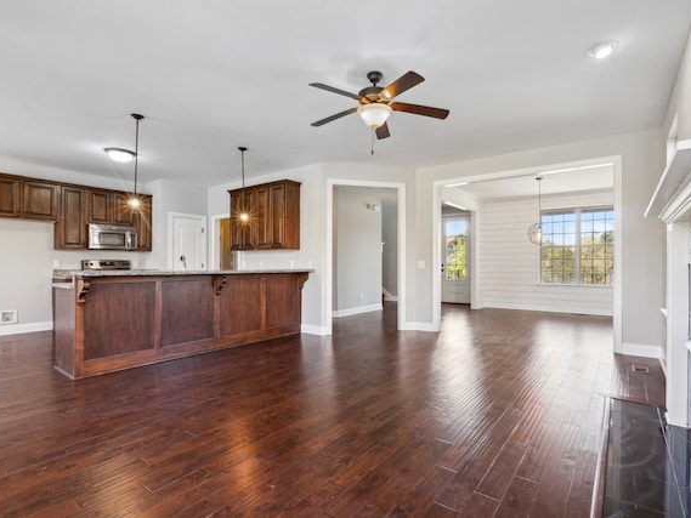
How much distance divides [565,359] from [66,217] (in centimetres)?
748

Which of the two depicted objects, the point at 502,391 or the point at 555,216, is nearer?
the point at 502,391

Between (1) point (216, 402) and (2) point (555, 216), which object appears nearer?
(1) point (216, 402)

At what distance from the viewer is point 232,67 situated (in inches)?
119

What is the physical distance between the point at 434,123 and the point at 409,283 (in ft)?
8.83

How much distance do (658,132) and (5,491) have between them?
20.3 feet

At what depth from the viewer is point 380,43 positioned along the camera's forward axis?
264 cm

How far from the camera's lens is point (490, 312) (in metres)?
8.08

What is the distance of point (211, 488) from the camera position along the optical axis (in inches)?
71.3

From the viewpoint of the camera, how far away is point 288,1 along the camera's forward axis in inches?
89.1

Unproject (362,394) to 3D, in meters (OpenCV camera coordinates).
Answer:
(0.14, 1.11, 3.05)

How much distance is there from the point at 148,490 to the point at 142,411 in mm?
1110

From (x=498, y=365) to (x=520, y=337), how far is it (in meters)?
1.71

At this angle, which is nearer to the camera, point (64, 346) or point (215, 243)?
point (64, 346)

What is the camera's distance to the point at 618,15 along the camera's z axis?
7.57 ft

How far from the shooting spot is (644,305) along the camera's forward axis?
4.25m

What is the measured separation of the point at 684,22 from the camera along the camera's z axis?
2.35 m

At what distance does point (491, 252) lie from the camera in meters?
9.11

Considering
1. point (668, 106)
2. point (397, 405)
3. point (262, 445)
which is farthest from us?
point (668, 106)

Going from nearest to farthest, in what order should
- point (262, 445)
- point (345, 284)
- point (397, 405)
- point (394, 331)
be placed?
point (262, 445) < point (397, 405) < point (394, 331) < point (345, 284)

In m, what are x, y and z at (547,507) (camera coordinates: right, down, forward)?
(0.90, 1.10, 1.63)

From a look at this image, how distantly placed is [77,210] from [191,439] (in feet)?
18.5

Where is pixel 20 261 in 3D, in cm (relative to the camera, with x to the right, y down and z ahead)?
(-498, 4, 591)
